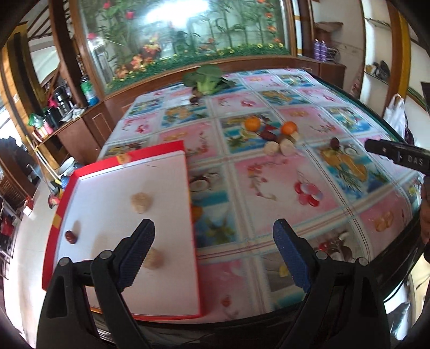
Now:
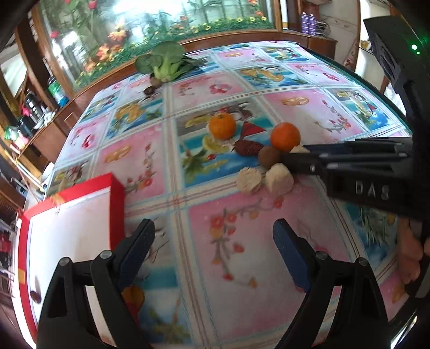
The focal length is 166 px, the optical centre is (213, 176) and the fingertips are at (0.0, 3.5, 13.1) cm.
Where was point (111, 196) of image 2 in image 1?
[182, 156]
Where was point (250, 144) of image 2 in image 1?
[269, 134]
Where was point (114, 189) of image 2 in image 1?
[183, 152]
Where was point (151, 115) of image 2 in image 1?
[200, 116]
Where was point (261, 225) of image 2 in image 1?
[276, 171]
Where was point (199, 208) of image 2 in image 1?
[240, 162]
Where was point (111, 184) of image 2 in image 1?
[181, 148]
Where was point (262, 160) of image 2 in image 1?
[276, 140]
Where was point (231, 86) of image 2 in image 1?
[255, 102]
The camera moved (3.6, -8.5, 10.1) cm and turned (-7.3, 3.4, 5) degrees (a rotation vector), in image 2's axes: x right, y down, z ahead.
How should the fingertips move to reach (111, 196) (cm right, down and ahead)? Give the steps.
Same point in image 1: (182, 156)
Lens distortion: too large to triangulate
Depth ~ 13.7 cm
Right of the camera ~ -9.8 cm
Down from the camera ~ 1.9 cm
Offset = (right, down, depth) - fingertips = (-9.8, 1.9, 13.7) - (0.0, 3.5, 13.1) = (-9.8, -1.6, 0.6) cm
Between the fingers? no
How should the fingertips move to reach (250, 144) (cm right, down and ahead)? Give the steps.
Same point in image 1: (269, 134)
Lens distortion: too large to triangulate
Depth ~ 16.2 cm
Right of the camera ~ 3.7 cm
Down from the camera ~ -3.3 cm
Offset = (right, down, depth) - fingertips = (3.7, -3.3, 16.2) - (0.0, 3.5, 13.1) = (3.7, -6.8, 3.1) cm
Between the fingers? no
